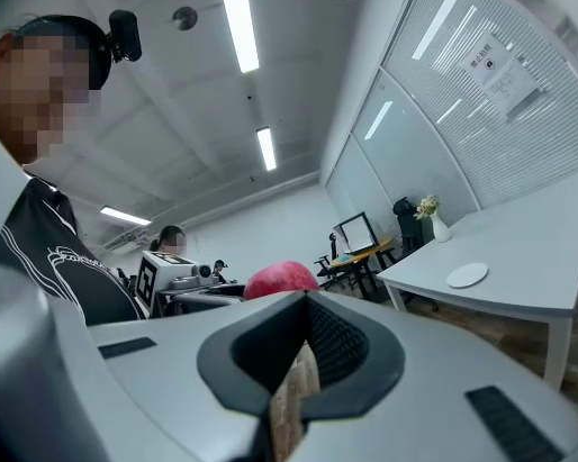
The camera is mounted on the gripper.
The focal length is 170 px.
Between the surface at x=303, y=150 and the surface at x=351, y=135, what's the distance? 91.9 in
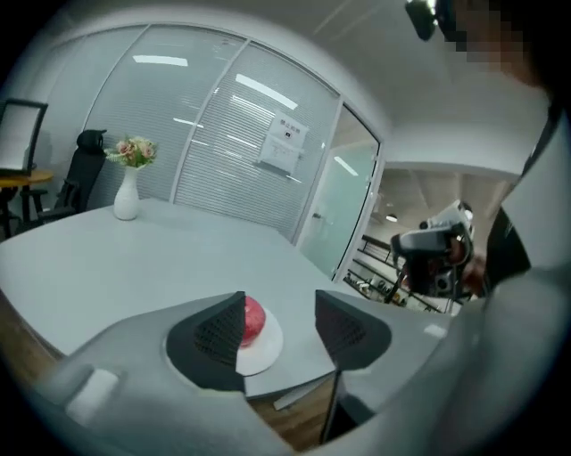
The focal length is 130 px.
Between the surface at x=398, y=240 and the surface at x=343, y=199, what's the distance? 67.0 in
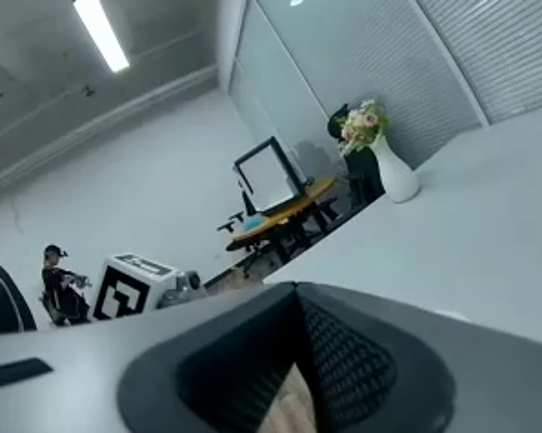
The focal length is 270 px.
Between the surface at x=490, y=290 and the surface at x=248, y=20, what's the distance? 104.2 in
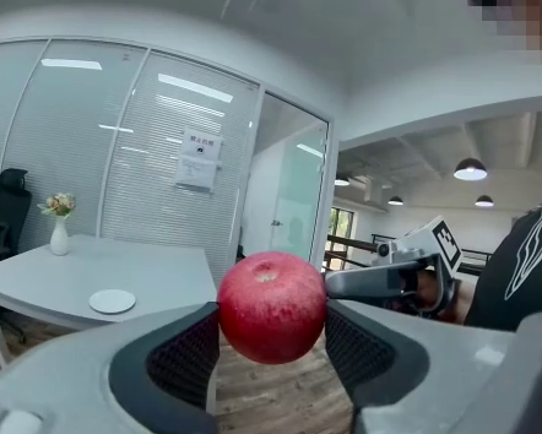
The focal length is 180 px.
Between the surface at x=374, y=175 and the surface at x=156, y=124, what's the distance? 194.4 in
